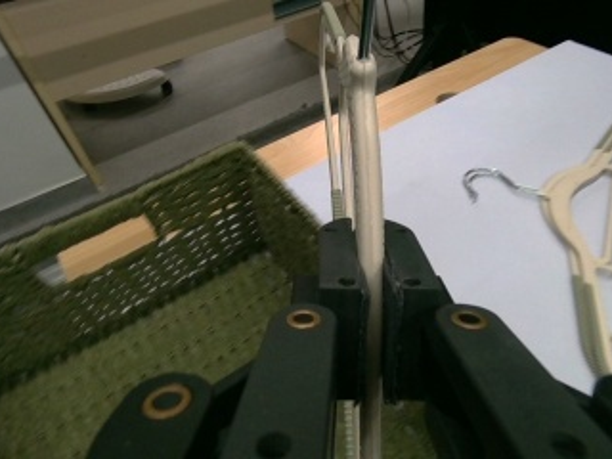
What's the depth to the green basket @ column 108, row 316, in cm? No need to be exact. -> The distance from the camera to the green basket @ column 108, row 316 is 35 centimetres.
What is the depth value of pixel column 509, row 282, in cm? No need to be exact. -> Seen from the camera, pixel column 509, row 282 lies at a depth of 36 centimetres.
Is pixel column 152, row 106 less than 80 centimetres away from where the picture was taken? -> no
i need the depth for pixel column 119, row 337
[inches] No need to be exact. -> Pixel column 119, row 337 sits 14 inches from the camera.
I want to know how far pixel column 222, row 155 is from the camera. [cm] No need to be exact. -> Measured from the camera, pixel column 222, row 155 is 33 centimetres away.
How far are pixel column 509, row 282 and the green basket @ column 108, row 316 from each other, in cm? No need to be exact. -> Taking depth into account, pixel column 509, row 282 and the green basket @ column 108, row 316 are 35 centimetres apart.
